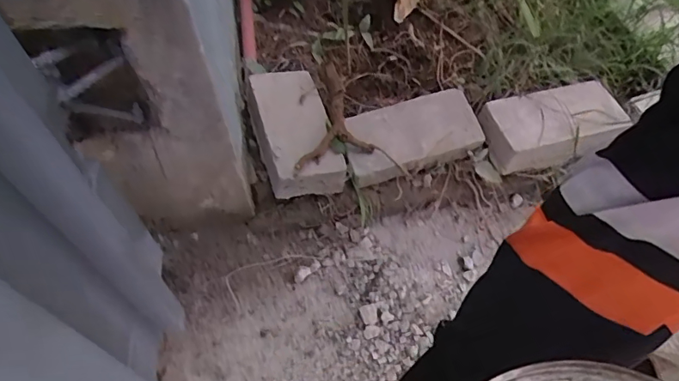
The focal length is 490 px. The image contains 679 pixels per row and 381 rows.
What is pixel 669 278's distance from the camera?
0.759ft

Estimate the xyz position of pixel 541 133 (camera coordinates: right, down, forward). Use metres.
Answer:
(0.263, -0.074, 0.638)

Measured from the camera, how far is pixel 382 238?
660mm

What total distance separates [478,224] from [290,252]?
0.254m

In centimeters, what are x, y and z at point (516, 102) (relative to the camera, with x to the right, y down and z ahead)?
(24.1, -12.0, 66.8)

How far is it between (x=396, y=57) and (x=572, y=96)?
26.0 cm

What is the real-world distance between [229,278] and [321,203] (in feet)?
0.499

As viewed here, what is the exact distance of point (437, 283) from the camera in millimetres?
626

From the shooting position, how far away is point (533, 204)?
67.9 cm

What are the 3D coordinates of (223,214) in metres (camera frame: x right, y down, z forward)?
(-0.148, 0.030, 0.627)

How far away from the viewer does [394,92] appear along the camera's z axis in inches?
29.15

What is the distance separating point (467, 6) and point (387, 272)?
46.4 cm

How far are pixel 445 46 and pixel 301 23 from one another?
0.819 feet

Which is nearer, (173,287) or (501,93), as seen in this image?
(173,287)

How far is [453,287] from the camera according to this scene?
2.039 feet

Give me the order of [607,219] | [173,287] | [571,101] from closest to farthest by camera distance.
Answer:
[607,219] → [173,287] → [571,101]

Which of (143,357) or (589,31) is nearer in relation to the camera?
(143,357)

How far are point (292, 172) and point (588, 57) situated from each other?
1.546 ft

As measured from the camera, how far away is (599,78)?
707mm

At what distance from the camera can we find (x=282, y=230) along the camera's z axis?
65.1 centimetres

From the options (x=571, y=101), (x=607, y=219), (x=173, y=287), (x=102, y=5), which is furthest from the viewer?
(x=571, y=101)

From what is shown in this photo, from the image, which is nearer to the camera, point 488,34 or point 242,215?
point 242,215

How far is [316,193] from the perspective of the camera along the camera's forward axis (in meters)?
0.640
